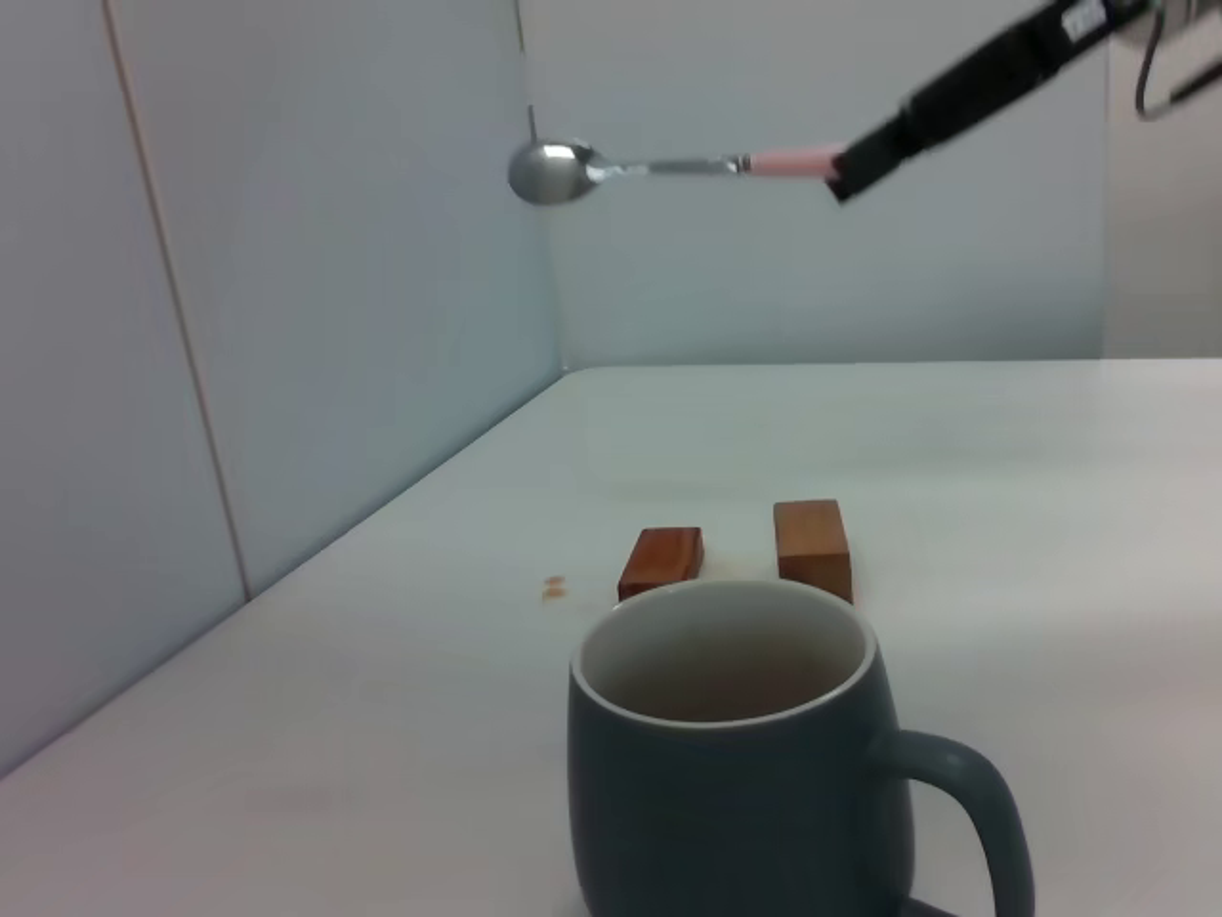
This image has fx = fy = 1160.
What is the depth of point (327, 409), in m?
0.650
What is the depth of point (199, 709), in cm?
49.2
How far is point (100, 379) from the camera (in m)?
0.504
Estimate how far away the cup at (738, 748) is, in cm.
28.3
